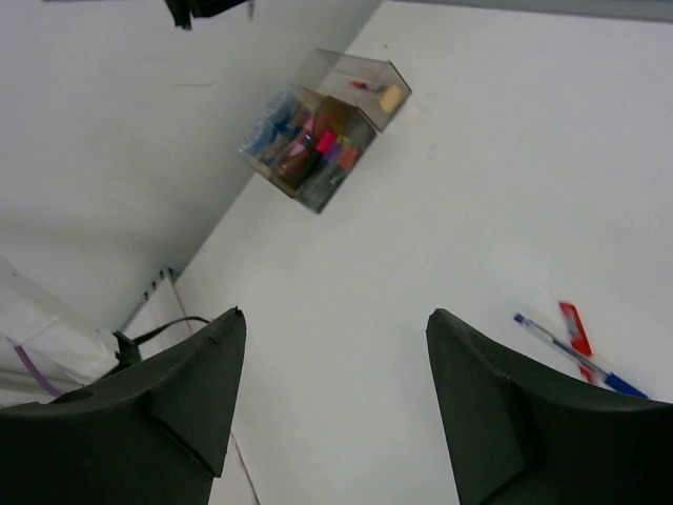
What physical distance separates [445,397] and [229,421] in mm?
67

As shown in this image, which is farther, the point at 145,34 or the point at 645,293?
the point at 145,34

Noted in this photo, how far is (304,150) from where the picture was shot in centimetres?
67.2

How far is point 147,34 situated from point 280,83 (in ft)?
0.842

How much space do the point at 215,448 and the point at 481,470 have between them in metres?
0.069

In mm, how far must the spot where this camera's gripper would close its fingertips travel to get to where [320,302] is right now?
421

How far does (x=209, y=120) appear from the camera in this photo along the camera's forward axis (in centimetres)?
81.7

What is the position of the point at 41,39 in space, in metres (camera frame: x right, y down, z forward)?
(-0.468, -0.337, 0.633)

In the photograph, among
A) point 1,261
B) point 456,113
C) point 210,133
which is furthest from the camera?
point 210,133

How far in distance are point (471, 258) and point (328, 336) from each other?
0.205m

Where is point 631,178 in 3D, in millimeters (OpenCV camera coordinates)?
(267, -74, 380)

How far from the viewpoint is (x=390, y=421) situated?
0.433 m

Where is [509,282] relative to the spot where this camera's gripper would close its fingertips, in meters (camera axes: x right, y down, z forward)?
(0.168, 0.003, 0.264)

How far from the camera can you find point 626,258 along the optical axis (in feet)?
1.171

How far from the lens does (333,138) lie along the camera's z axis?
649mm

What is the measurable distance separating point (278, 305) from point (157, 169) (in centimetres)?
40.9

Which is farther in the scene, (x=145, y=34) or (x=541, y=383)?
(x=145, y=34)

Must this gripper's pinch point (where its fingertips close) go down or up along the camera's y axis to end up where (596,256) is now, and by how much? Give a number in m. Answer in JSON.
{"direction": "up", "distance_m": 0.023}

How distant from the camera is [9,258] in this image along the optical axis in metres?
0.749

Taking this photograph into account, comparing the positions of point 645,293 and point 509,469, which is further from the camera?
point 645,293

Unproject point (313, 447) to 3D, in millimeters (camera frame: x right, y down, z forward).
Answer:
(-35, 221, 479)

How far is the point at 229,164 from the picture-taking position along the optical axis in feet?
2.876

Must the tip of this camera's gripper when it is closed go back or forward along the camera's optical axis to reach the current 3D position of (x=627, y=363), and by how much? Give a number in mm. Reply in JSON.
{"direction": "forward", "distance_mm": 178}

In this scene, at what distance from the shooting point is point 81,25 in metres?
0.651

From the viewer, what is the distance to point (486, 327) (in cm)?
41.0

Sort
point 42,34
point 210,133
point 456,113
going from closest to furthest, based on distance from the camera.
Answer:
point 456,113, point 42,34, point 210,133

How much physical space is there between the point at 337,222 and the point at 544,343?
0.332 m
